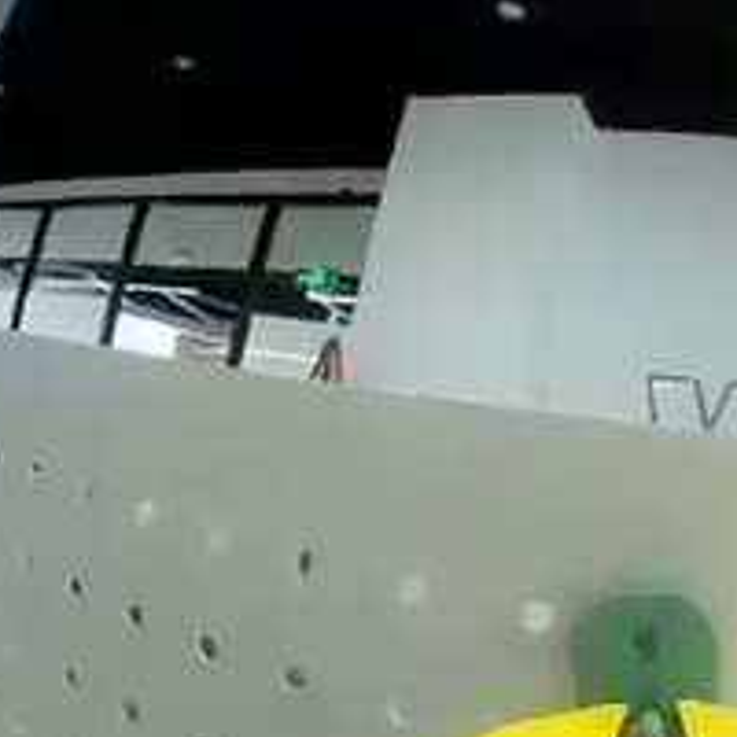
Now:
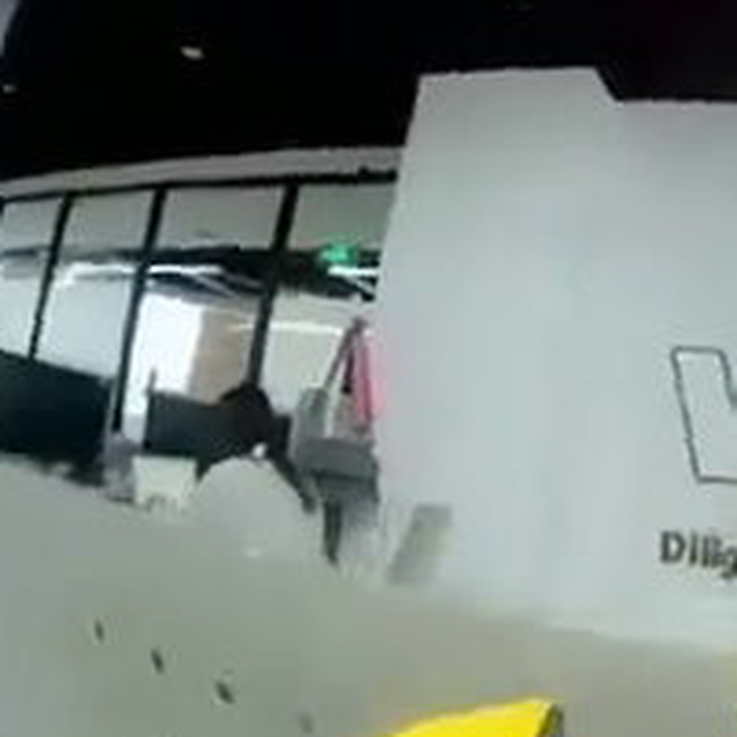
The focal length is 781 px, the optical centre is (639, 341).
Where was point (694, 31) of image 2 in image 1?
[680, 59]
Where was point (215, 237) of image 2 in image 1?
[194, 257]
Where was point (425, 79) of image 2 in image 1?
[412, 99]
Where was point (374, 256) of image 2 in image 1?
[352, 280]
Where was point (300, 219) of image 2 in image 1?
[279, 240]
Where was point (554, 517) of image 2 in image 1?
hidden
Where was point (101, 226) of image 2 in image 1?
[80, 240]
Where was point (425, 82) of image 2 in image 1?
[412, 103]
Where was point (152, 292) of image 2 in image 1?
[128, 312]
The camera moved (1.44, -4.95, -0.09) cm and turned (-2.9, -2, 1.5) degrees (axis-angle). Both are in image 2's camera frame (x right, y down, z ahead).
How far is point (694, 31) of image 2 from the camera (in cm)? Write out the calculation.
In image 1: (680, 59)
Lens distortion: too large to triangulate
Estimated depth ~ 253.5 cm
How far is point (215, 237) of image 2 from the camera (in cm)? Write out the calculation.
In image 1: (194, 257)
Lens distortion: too large to triangulate
Estimated depth ~ 379.1 cm
